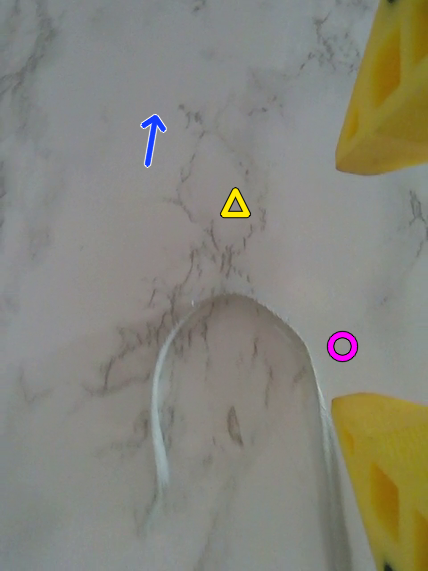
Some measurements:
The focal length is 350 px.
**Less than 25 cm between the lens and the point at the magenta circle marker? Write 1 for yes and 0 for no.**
1

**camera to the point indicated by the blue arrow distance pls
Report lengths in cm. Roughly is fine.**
~18 cm

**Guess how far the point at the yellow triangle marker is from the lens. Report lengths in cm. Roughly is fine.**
~17 cm

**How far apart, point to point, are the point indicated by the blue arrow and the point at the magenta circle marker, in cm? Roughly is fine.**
~15 cm

